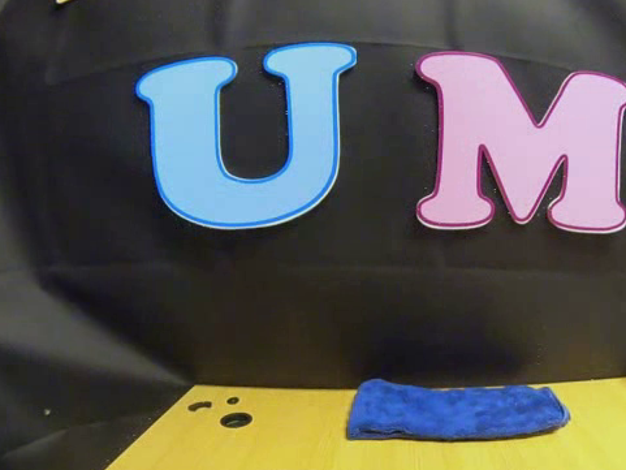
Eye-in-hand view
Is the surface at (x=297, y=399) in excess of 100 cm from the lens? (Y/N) N
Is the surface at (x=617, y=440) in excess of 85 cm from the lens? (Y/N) N
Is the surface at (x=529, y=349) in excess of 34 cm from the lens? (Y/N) Y
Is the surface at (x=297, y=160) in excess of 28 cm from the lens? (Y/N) Y
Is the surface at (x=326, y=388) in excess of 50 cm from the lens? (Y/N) Y
